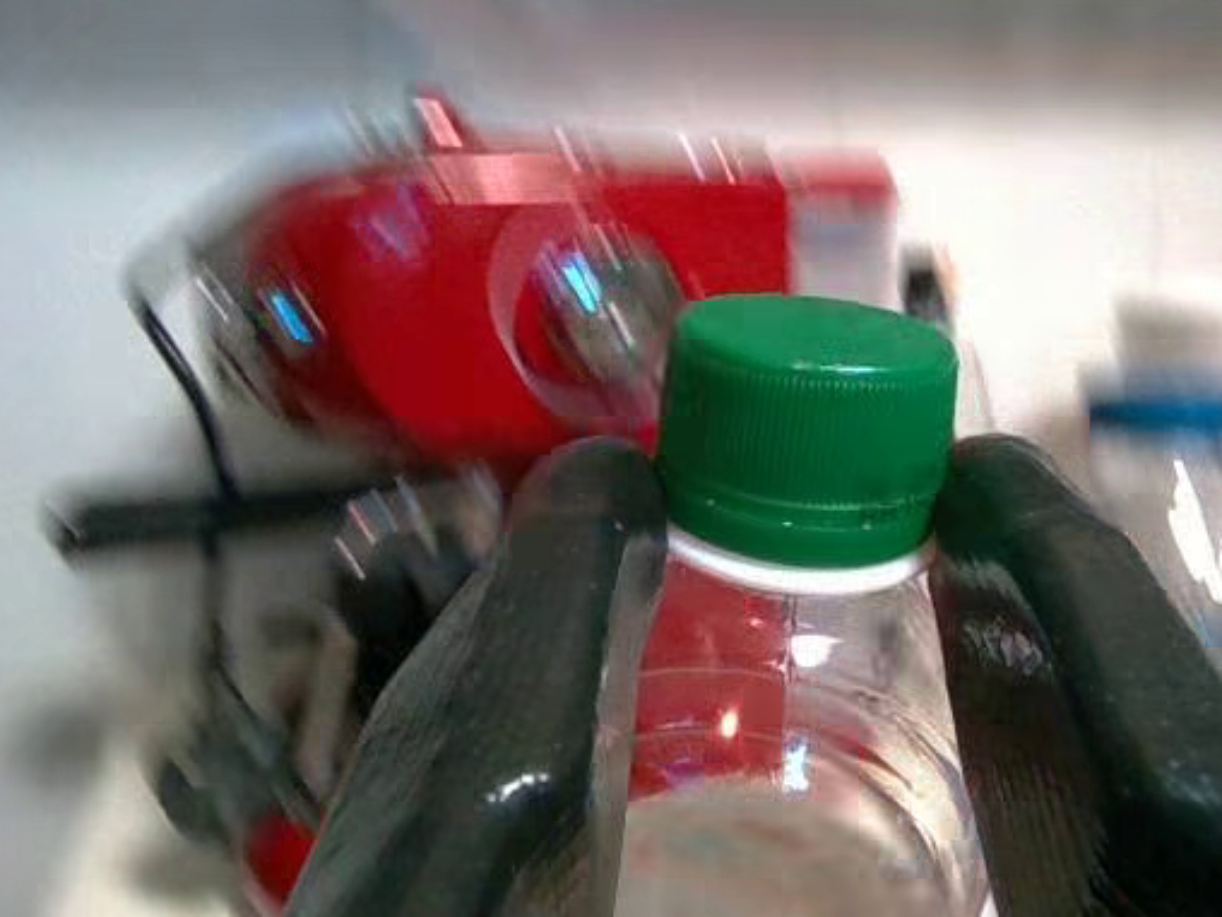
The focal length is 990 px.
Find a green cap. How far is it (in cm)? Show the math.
Location: (807, 424)
Opposite edges: (665, 417), (947, 448)
Span in pixels = √((947 - 665)² + (448 - 417)²) = 284 px
Actual span ≈ 2.6 cm
Distance from the camera = focal length × actual span / span in pixels = 990 × 2.6 / 284 = 9.1 cm
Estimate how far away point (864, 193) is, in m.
0.391
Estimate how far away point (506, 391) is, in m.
0.317
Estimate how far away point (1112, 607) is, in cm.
6.7
